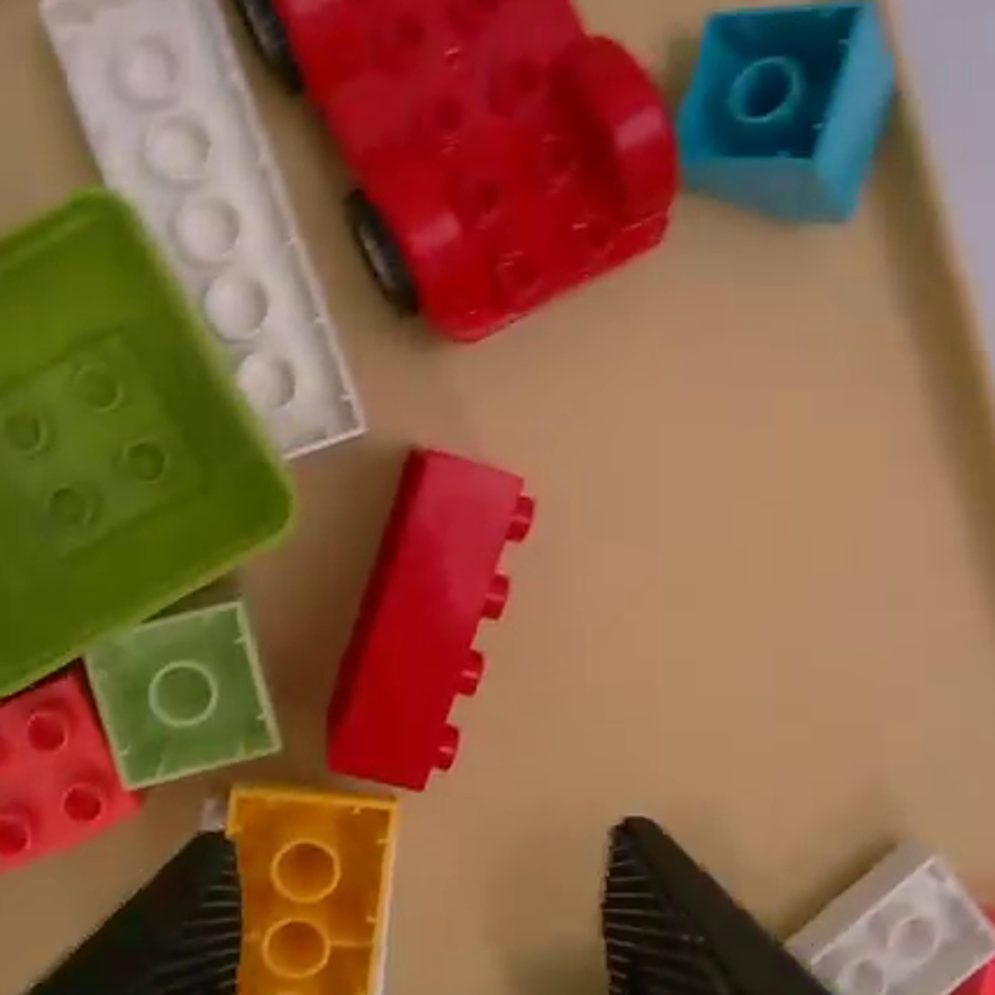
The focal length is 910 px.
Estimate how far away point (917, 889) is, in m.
0.21
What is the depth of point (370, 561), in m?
0.20
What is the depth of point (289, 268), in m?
0.18
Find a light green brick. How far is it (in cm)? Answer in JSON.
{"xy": [177, 682], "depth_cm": 18.5}
